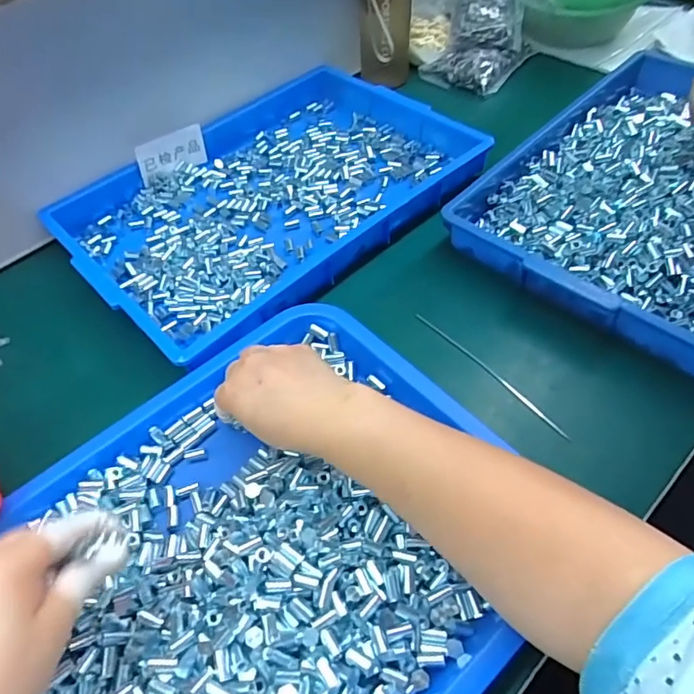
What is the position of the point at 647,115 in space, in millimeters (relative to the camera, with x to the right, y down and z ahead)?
(343, -264, 598)

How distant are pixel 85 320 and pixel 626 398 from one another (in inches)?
21.12

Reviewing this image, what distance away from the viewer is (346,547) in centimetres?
35.3

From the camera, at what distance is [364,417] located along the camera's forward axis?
1.046ft

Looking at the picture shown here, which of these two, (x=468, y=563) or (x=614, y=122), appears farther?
(x=614, y=122)

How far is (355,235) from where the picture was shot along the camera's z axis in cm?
52.0

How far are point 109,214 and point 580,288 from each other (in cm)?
51.1

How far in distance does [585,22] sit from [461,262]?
474mm

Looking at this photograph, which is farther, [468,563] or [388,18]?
[388,18]

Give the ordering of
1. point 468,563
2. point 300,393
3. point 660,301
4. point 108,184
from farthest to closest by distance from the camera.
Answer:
point 108,184 > point 660,301 > point 300,393 > point 468,563

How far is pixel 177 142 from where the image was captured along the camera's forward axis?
621 mm

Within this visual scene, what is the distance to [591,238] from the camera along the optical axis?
1.646ft

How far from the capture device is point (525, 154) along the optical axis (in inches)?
22.83

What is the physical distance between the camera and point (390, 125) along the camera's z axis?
67.5 cm

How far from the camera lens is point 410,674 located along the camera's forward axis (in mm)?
311

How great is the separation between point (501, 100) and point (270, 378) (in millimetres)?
580

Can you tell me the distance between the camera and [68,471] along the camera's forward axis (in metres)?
0.392

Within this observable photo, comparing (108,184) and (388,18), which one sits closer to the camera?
(108,184)

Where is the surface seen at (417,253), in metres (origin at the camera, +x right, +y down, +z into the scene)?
(0.074, -0.098, 0.550)

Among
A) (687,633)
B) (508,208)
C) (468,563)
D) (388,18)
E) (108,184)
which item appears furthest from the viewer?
(388,18)

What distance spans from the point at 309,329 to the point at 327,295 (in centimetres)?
7.0

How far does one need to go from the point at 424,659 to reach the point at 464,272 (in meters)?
0.355

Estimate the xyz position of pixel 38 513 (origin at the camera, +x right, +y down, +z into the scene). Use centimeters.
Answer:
(-22.4, 12.1, 38.0)
